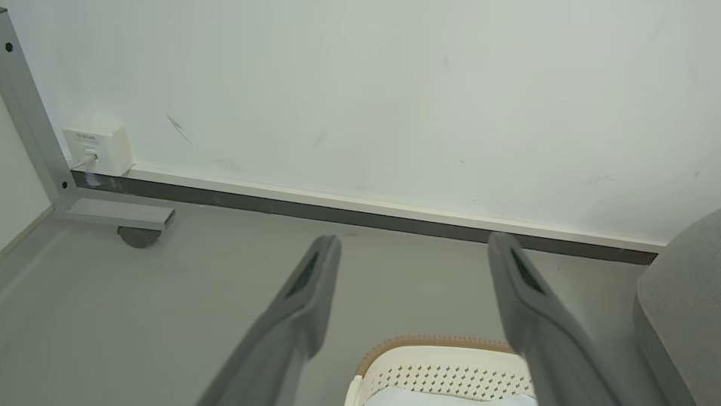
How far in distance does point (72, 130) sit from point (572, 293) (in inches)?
40.03

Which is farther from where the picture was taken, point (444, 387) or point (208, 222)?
point (208, 222)

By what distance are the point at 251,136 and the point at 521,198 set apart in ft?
1.84

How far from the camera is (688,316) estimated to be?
0.47 metres

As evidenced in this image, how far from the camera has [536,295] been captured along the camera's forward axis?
79mm

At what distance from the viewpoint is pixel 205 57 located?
0.67m

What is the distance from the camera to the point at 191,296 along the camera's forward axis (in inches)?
25.72

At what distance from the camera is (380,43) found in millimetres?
615

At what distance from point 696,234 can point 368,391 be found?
0.54 meters

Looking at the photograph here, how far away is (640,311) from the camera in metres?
0.57

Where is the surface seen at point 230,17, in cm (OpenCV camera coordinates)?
(-20.5, -29.6, 62.2)

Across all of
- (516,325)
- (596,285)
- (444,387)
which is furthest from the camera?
(596,285)

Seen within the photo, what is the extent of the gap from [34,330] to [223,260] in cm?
28.2

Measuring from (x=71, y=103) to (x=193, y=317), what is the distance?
1.552 ft

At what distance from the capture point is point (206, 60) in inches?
26.29

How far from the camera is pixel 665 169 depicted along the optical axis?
677 millimetres

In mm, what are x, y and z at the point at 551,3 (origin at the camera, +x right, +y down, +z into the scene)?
(296, -310, 546)

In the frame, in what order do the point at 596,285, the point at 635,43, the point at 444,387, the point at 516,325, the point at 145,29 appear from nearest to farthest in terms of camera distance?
the point at 516,325 → the point at 444,387 → the point at 635,43 → the point at 145,29 → the point at 596,285

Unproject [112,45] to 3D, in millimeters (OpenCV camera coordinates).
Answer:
(-415, -266, 670)

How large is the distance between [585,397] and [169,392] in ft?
1.97

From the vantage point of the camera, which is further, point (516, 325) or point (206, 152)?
point (206, 152)

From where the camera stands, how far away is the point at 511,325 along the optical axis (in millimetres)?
83

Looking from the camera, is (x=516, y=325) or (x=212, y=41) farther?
(x=212, y=41)
